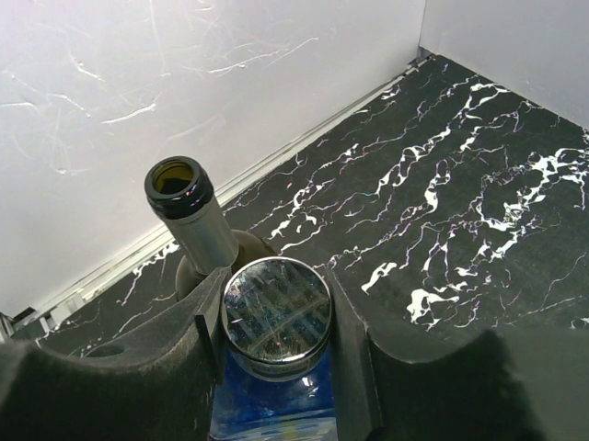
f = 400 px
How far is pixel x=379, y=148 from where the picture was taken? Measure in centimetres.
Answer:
55.4 centimetres, roughly.
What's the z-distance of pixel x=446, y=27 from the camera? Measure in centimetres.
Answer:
It's about 62.2 centimetres away.
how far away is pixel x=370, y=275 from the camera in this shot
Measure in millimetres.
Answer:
Its depth is about 454 millimetres.
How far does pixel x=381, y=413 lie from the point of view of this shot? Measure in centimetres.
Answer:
That's 7.9 centimetres.
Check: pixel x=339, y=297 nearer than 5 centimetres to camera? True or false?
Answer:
false
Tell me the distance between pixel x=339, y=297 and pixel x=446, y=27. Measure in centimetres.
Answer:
That's roughly 63.8 centimetres.
